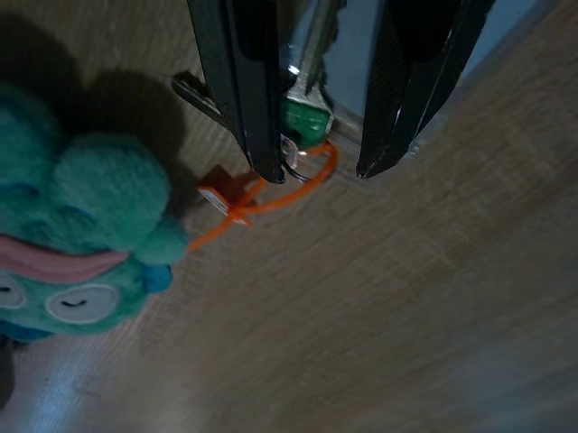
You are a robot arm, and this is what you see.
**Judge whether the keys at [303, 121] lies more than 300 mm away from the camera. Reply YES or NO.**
NO

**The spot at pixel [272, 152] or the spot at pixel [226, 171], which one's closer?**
the spot at pixel [272, 152]

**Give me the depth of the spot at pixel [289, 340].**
roughly 222 mm

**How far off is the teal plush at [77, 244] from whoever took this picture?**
roughly 114 mm

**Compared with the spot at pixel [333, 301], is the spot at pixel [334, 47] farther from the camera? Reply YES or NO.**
NO

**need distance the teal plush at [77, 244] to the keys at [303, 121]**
roughly 82 mm

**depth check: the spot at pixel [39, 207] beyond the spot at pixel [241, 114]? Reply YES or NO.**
YES

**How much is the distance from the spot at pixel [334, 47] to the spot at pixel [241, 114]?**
roughly 41 mm

